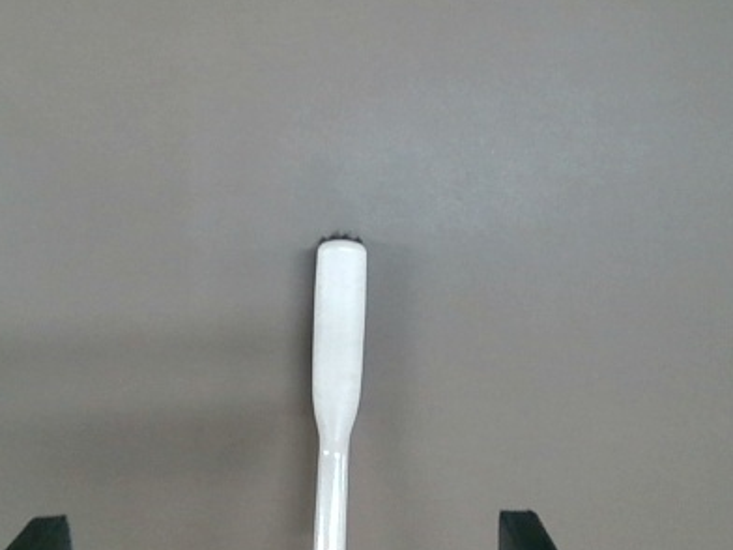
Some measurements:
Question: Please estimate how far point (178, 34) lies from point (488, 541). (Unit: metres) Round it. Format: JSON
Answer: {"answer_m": 0.50}

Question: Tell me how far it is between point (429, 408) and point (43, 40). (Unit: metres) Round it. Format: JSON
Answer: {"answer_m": 0.44}

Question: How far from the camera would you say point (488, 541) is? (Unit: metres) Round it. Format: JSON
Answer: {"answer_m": 0.62}

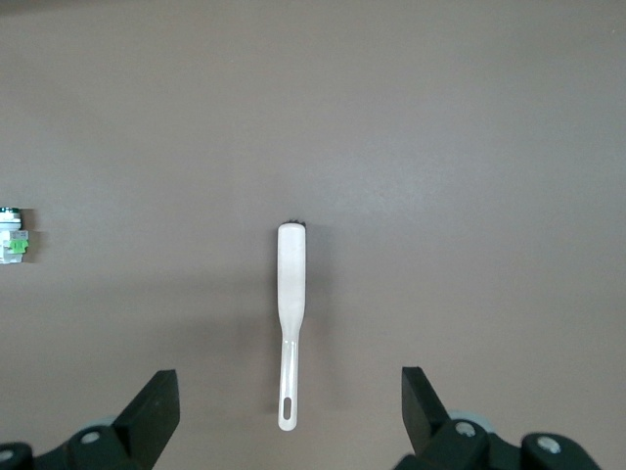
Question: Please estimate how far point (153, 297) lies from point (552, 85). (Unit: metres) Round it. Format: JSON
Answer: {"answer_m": 0.68}

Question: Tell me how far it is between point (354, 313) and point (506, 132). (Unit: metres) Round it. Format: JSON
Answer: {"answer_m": 0.35}

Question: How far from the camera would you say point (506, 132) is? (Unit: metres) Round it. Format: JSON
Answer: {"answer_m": 0.56}

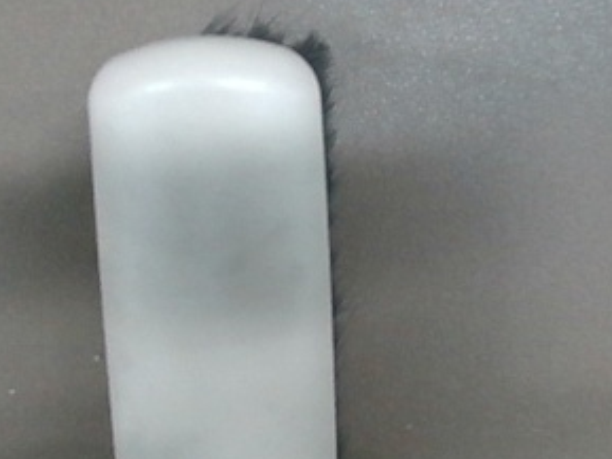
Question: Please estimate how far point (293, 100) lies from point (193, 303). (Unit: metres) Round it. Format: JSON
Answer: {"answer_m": 0.04}

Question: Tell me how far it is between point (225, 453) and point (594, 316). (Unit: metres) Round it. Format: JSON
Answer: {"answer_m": 0.09}

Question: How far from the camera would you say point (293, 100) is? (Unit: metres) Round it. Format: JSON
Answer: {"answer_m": 0.14}

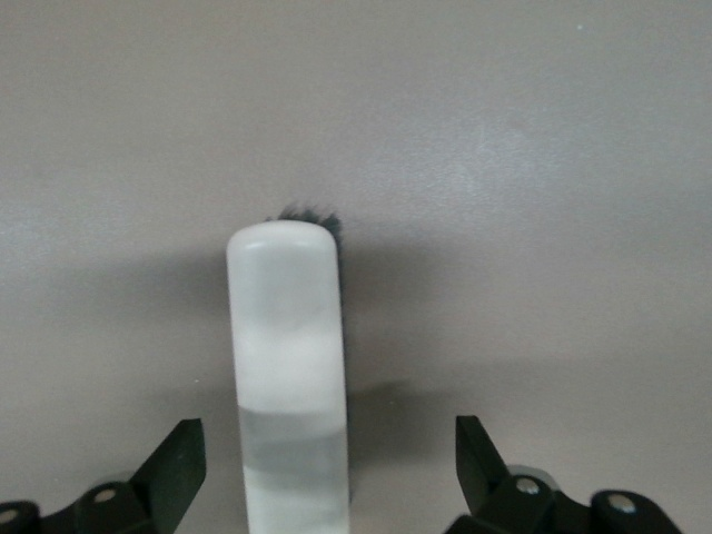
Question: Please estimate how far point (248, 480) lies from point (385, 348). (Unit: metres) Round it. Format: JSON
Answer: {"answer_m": 0.08}

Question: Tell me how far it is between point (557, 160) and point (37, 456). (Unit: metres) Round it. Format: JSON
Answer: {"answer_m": 0.28}

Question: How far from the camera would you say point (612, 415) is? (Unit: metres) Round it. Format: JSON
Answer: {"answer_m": 0.19}

